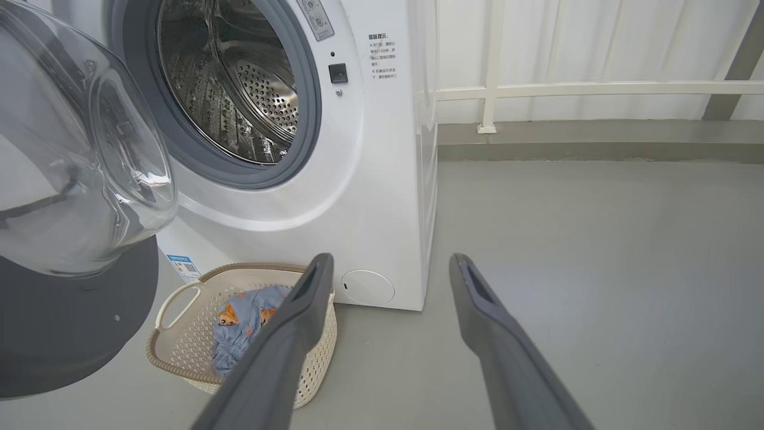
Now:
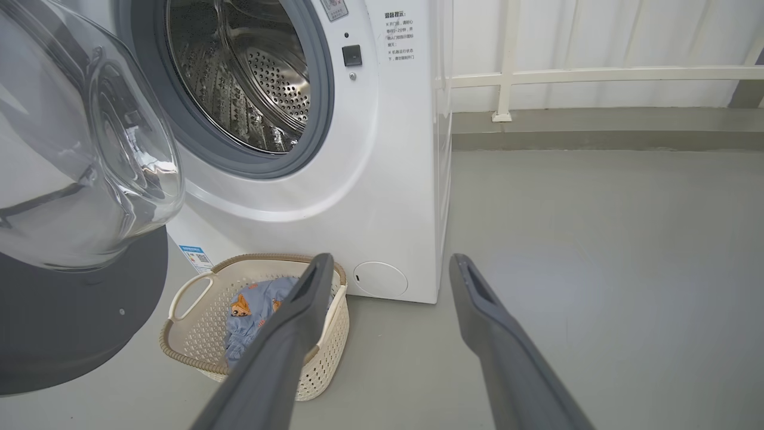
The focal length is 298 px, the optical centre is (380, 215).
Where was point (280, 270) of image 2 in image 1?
[268, 279]
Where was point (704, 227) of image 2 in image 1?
[679, 234]
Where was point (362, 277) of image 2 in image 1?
[349, 285]
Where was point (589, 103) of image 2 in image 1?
[570, 116]
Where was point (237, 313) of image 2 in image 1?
[225, 322]
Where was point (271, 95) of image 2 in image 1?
[260, 107]
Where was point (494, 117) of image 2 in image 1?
[479, 129]
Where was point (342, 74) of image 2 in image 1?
[328, 90]
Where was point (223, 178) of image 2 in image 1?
[212, 188]
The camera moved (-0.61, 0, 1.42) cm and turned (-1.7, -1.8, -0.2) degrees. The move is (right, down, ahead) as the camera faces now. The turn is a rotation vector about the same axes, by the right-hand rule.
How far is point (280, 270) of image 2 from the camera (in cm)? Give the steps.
Match in image 1: (268, 279)
Lens distortion: small
Corrected for the turn = (268, 279) rotated by (1.7, 1.8, 0.2) degrees = (279, 269)
Disparity in x = 279 - 280 = -1 px, too small to triangulate
Estimated depth ≈ 57.7 cm
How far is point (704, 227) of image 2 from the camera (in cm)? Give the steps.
Match in image 1: (679, 234)
Lens distortion: too large to triangulate
Estimated depth ≈ 66.4 cm
